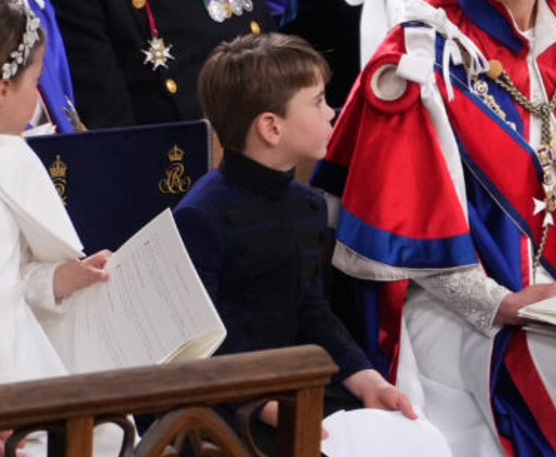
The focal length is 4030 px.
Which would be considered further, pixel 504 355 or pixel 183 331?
pixel 504 355

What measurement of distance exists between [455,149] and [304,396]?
7.80 feet

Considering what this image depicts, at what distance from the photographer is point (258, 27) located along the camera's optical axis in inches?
417

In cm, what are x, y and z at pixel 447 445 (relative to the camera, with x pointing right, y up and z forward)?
(35, -45, 842)

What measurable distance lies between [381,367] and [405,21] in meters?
0.80

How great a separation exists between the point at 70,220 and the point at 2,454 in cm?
143

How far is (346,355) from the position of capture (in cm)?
865

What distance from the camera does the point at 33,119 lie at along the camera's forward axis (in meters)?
9.36

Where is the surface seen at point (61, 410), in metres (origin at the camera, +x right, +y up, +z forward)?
(-0.35, -0.29, 6.42)

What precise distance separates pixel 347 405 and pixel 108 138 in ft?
2.76

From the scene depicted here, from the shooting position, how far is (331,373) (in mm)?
6884

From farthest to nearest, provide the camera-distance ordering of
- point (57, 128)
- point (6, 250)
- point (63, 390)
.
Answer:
1. point (57, 128)
2. point (6, 250)
3. point (63, 390)

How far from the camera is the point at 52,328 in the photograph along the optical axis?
8.08 metres

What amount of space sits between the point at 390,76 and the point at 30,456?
1840mm

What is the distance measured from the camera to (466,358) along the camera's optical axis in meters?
9.06

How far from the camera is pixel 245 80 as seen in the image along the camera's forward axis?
8.47 metres

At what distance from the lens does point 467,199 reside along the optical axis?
928cm

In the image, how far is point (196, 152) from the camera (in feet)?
30.2

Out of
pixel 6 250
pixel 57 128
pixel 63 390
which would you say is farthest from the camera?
pixel 57 128

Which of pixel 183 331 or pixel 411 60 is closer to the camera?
pixel 183 331

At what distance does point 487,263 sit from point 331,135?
0.48 m

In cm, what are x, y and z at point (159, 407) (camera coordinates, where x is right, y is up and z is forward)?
(-19, -29, 660)

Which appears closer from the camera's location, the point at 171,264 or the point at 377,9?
the point at 171,264
